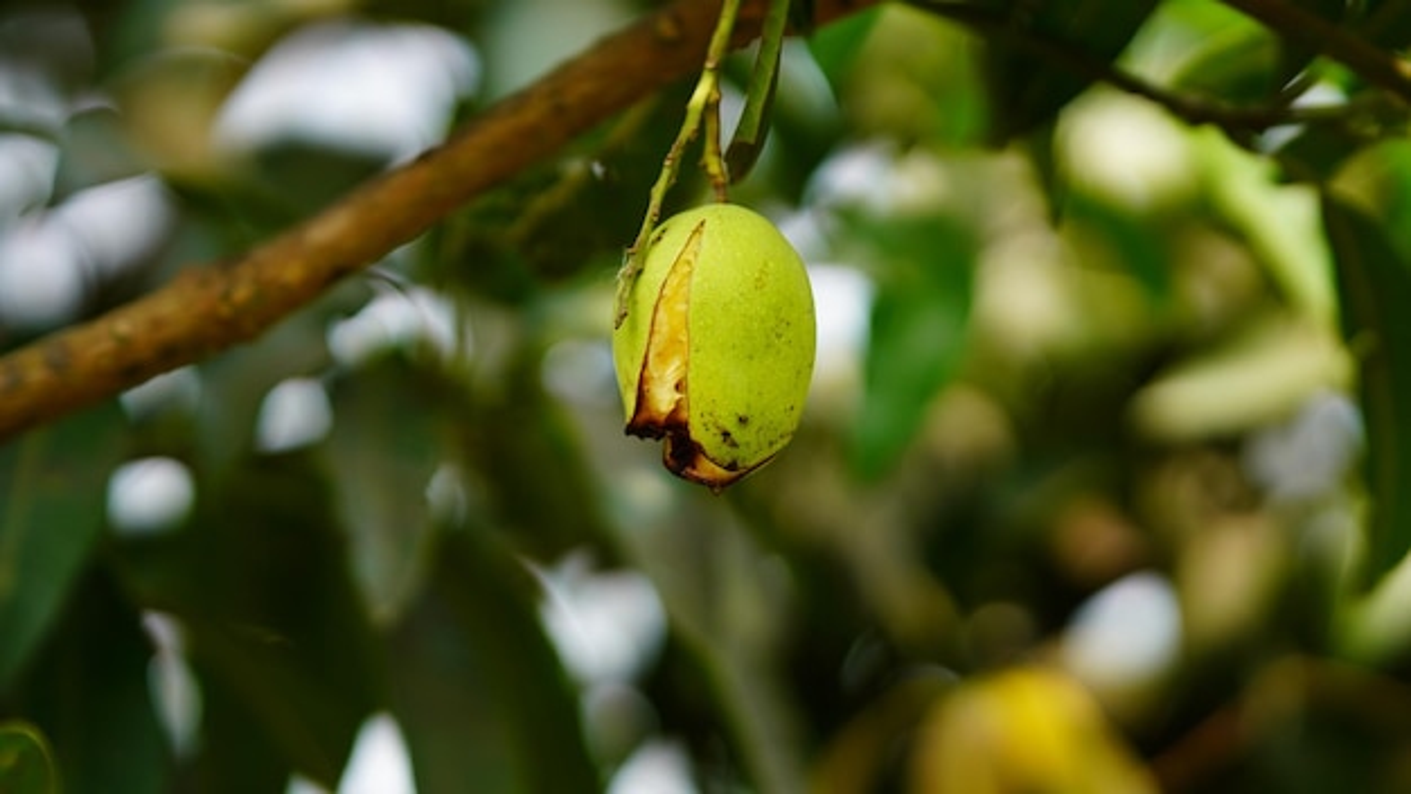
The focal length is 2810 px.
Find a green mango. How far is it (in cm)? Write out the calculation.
Location: (717, 343)
Endpoints: (711, 488), (724, 204)
Size in the image = sqrt((724 - 711)^2 + (488 - 204)^2) = 284 px
Actual size: about 8.4 cm
Distance = focal length * actual size / size in the image = 2810 * 8.4 / 284 = 83.1 cm
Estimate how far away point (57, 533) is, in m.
1.21
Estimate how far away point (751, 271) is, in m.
0.83
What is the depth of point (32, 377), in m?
1.04
